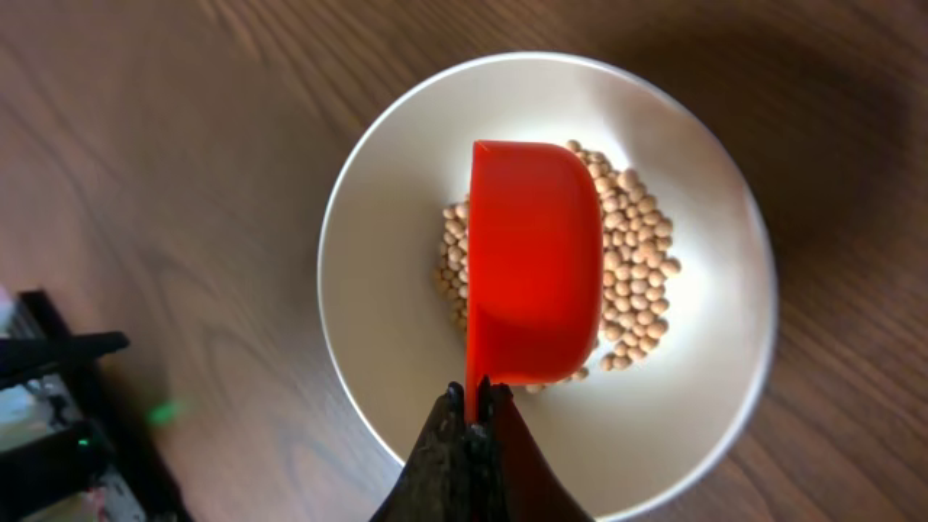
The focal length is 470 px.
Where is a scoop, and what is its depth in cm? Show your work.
Position in the image: (537, 225)
Edges: (532, 383), (537, 144)
Size in pixels = √((537 - 532)² + (383 - 144)²) = 239 px
Actual size ≈ 5.3 cm
Depth = focal length · actual size / size in pixels = 470 · 5.3 / 239 = 10.4 cm
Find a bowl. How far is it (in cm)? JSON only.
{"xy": [635, 428], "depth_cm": 18.3}
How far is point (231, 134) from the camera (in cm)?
36.9
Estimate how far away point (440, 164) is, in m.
0.217
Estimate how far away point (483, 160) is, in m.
0.106
